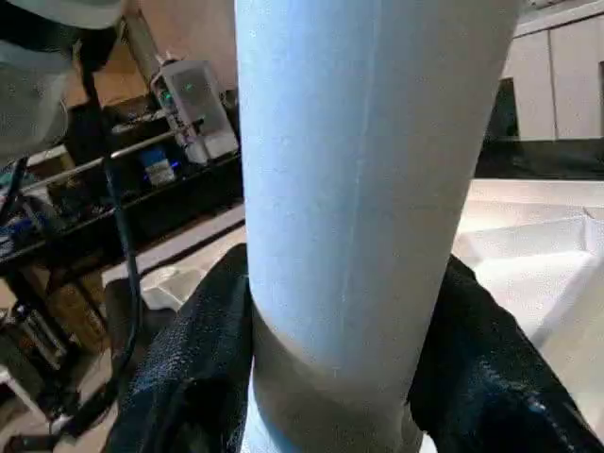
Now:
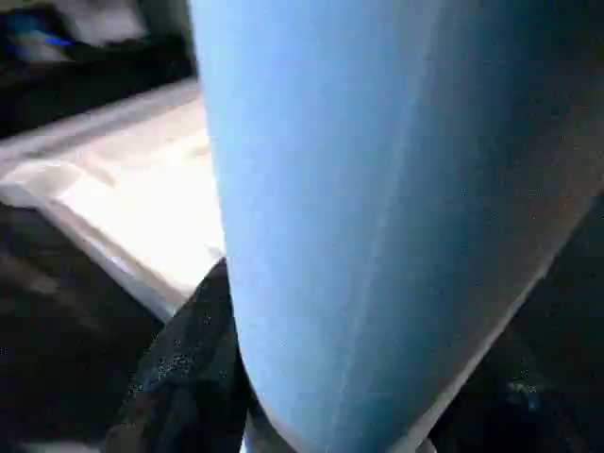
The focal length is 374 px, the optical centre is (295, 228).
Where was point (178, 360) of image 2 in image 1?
on the gripper
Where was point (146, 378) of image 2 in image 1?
on the gripper
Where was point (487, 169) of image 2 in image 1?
out of view
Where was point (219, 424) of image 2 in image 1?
on the gripper
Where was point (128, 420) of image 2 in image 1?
on the gripper
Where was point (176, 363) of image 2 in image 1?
on the gripper
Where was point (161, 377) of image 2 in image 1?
on the gripper
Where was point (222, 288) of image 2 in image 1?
on the gripper
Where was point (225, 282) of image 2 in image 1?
on the gripper
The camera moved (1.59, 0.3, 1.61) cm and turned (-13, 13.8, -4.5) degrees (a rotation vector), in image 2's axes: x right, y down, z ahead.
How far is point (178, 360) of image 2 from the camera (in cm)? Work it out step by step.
Match in image 1: it moves with the camera, so can't triangulate
Depth by eye ≈ 6.4 cm
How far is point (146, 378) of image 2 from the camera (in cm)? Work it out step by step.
Match in image 1: it moves with the camera, so can't triangulate
Depth by eye ≈ 6.2 cm
